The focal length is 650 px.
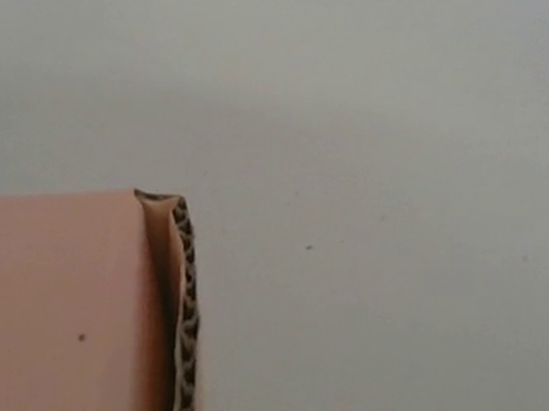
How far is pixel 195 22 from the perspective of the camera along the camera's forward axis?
237 mm

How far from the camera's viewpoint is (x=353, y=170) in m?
0.220

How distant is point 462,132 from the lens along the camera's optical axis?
0.233 meters

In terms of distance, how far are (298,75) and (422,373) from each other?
11.1cm

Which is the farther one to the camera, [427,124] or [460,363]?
[427,124]

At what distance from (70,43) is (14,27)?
0.021m

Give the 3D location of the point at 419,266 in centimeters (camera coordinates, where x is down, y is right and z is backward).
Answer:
(2.0, 4.6, -20.8)

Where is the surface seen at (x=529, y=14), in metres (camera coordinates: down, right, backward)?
(-0.076, 0.102, -0.263)

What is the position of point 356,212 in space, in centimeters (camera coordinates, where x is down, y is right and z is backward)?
(0.2, 2.7, -21.3)

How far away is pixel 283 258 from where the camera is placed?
0.203m

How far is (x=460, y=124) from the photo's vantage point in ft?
0.769

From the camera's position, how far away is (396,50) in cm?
24.5

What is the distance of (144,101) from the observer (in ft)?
0.721

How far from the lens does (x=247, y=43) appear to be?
0.236 metres

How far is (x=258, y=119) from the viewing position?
0.731 ft

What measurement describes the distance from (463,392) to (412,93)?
10.6 cm

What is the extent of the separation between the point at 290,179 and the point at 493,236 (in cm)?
7.0

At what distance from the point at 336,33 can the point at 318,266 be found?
9.3cm

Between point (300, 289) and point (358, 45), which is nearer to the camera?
point (300, 289)

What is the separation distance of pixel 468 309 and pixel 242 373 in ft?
0.244

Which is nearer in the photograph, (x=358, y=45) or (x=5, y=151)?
(x=5, y=151)
